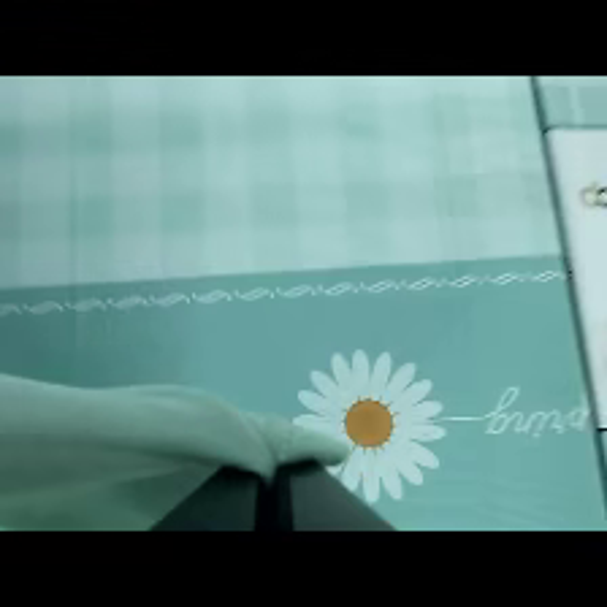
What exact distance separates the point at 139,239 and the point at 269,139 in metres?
0.15

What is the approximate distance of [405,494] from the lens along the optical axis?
50.6 cm

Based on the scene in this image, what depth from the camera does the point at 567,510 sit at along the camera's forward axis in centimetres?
50.6

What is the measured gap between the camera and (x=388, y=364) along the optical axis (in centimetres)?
52.8

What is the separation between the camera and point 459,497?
0.51 metres

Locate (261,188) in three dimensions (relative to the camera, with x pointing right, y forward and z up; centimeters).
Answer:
(-0.2, 56.8, 13.6)

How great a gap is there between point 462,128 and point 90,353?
1.293ft

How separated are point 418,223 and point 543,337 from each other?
146mm

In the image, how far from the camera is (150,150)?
0.57m

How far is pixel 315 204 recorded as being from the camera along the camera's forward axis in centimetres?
56.5

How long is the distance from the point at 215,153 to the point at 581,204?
0.33 meters

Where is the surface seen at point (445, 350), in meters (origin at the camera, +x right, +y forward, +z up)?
(0.156, 0.532, -0.012)

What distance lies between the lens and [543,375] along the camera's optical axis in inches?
20.78

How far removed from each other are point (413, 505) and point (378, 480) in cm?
3.4

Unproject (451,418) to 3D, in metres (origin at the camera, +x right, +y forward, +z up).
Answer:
(0.157, 0.519, -0.068)

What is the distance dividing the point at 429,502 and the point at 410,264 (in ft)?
0.67

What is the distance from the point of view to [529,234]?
1.821 feet

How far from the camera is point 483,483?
1.669 ft
